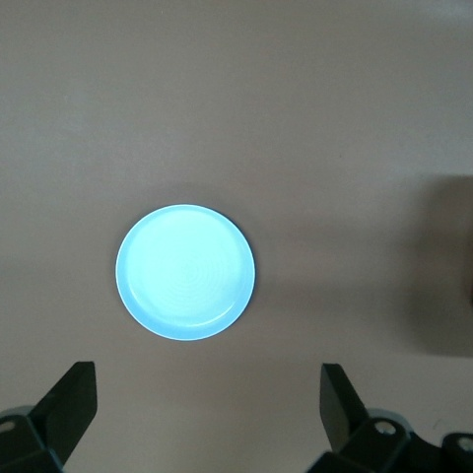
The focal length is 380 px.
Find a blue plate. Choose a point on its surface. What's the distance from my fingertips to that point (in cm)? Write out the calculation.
Where the fingertips would meet: pixel (207, 385), depth ~ 16.4 cm
Blue plate: pixel (185, 263), depth ~ 52.6 cm
Forward = object depth - fingertip depth = 52.6 - 16.4 = 36.2 cm
Right of the fingertips ~ -5.3 cm
Down from the fingertips ~ -3.1 cm
Total distance = sqrt(forward**2 + right**2 + down**2) = sqrt(36.2**2 + (-5.3)**2 + (-3.1)**2) = 36.7 cm
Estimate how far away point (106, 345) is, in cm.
54.3
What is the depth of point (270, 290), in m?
0.536
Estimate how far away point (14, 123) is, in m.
0.500
